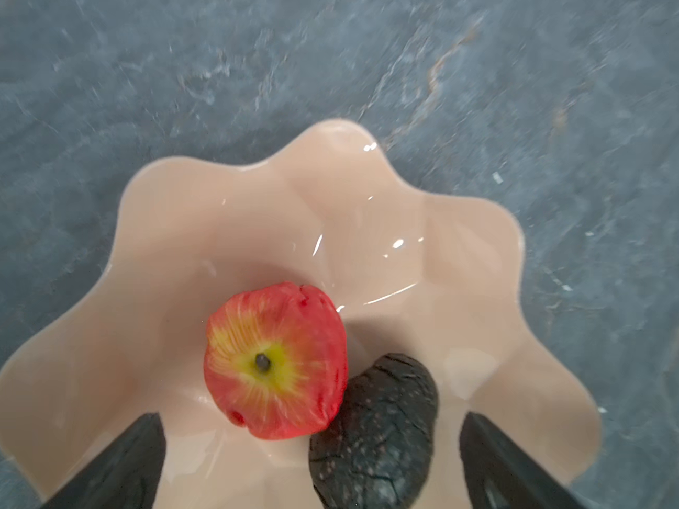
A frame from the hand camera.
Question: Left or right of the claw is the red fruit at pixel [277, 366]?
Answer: left

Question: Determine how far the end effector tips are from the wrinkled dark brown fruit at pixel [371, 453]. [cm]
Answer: 7.4

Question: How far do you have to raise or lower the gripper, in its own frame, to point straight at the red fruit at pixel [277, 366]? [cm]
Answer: down 2.4

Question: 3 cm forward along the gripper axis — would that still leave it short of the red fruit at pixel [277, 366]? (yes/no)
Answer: Yes.

